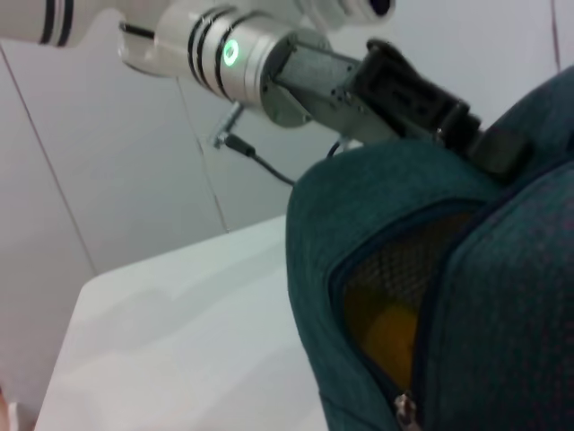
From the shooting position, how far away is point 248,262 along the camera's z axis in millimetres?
627

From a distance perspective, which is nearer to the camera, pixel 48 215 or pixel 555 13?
pixel 555 13

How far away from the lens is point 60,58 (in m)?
1.297

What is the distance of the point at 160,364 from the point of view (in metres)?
0.466

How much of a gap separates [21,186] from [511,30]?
1213mm

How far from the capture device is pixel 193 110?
1388mm

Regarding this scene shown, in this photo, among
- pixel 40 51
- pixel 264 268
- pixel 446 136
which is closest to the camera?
pixel 446 136

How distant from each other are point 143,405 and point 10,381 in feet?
4.626

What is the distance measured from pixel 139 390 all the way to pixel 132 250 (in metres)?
1.116

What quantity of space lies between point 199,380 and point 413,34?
0.608m

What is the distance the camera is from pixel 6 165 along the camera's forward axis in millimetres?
1363

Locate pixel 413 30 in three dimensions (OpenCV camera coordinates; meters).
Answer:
(0.178, -0.276, 0.811)

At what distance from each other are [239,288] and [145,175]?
0.945 meters

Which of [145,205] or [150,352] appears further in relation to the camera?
[145,205]

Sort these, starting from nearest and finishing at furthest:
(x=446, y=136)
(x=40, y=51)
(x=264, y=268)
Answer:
(x=446, y=136) → (x=264, y=268) → (x=40, y=51)

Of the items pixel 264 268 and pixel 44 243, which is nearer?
pixel 264 268

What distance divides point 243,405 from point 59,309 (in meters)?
1.301

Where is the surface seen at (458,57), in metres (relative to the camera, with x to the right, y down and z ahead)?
(0.225, -0.216, 0.743)

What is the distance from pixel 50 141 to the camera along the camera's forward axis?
136.4 cm

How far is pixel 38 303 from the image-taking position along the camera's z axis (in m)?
1.513

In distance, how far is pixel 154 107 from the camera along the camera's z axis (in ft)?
4.478

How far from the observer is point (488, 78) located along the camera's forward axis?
0.715 metres

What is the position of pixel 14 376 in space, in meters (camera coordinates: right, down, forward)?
(-0.804, 0.461, 1.586)
